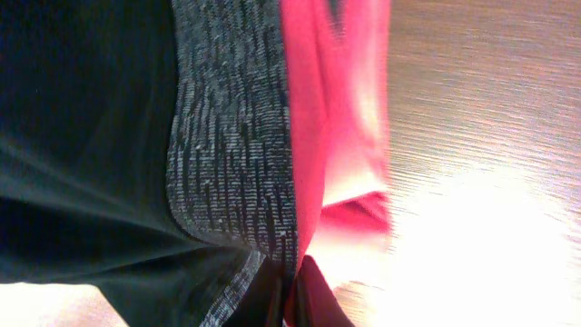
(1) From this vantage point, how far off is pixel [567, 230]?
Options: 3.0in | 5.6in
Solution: 5.6in
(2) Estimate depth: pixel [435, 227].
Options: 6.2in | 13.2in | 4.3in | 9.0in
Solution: 6.2in
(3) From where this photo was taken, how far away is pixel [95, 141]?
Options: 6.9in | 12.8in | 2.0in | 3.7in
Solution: 6.9in
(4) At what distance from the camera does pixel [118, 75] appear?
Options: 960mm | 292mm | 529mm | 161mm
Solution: 161mm
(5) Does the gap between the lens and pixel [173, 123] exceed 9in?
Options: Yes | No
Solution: No
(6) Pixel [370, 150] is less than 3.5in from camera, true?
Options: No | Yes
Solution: No
